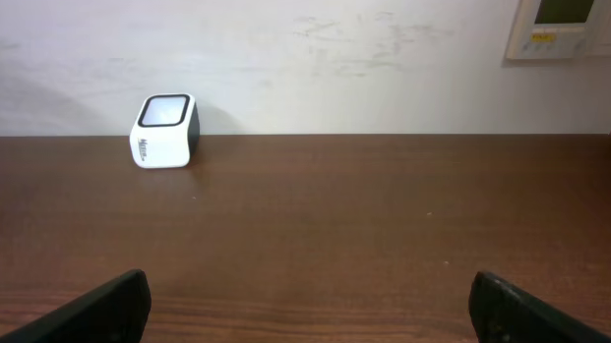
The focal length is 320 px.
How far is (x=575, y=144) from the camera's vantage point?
1.883ft

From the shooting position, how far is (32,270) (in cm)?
33.0

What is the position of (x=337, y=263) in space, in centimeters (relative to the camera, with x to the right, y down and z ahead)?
(3.4, 9.6, 33.2)

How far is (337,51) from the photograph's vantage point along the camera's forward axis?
55.6cm

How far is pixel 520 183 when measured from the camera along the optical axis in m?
0.47

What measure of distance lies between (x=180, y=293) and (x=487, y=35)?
599 mm

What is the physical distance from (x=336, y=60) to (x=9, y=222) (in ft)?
1.74

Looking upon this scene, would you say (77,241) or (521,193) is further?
(521,193)

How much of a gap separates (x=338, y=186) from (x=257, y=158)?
0.522 feet

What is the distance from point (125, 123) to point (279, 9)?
376 mm

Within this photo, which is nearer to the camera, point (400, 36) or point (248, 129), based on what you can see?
point (400, 36)

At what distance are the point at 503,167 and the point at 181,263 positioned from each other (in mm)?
487

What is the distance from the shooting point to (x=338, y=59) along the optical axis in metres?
0.56

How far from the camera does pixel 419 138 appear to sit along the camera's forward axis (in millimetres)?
609

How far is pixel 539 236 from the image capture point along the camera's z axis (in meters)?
0.36

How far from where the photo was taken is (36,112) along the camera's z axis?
627 mm

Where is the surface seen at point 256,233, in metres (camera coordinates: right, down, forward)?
(-0.058, 0.073, 0.377)

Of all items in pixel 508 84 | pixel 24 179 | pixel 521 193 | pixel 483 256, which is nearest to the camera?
pixel 483 256

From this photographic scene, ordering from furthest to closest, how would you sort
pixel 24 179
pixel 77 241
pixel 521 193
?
pixel 24 179, pixel 521 193, pixel 77 241

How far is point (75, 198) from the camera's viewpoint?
447 mm

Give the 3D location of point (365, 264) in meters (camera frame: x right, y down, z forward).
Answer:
(0.062, 0.097, 0.330)

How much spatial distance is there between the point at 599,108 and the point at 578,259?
0.43 m

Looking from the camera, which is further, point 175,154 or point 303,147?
point 303,147
